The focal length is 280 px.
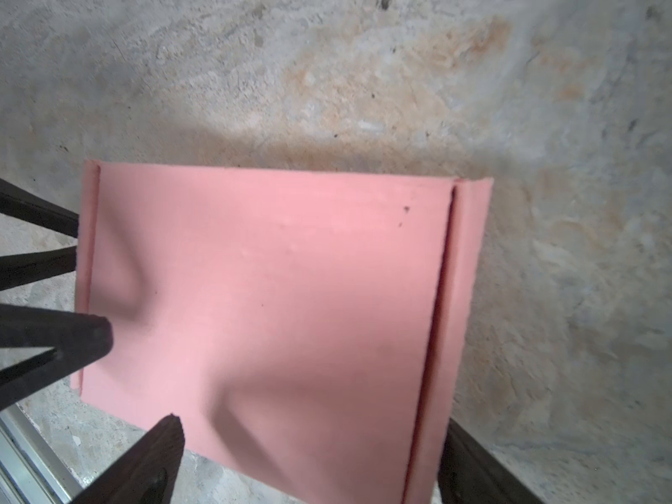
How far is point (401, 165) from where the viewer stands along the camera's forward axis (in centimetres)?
12.9

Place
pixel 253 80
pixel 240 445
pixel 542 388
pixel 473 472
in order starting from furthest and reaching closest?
1. pixel 253 80
2. pixel 542 388
3. pixel 240 445
4. pixel 473 472

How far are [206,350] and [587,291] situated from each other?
0.458ft

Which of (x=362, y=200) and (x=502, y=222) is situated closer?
(x=362, y=200)

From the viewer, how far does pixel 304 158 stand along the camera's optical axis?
0.454 feet

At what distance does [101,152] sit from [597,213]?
252mm

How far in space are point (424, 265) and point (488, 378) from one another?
6.7cm

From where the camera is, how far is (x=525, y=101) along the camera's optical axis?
4.71 inches

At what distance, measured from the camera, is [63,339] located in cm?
8.0

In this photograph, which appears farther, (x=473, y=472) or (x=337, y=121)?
(x=337, y=121)

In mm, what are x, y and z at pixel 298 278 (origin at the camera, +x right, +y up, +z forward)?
(-13, -8, 91)

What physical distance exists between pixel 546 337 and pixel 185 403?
0.139 meters

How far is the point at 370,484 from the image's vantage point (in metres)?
0.084

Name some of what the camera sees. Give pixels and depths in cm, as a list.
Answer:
- lid (283, 284): 9.2 cm

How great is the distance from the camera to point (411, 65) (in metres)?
0.129

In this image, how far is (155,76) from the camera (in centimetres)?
15.9

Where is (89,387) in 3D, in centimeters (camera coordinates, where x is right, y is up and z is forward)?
(-11.1, -5.7, 11.1)

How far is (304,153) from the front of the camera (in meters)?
0.138
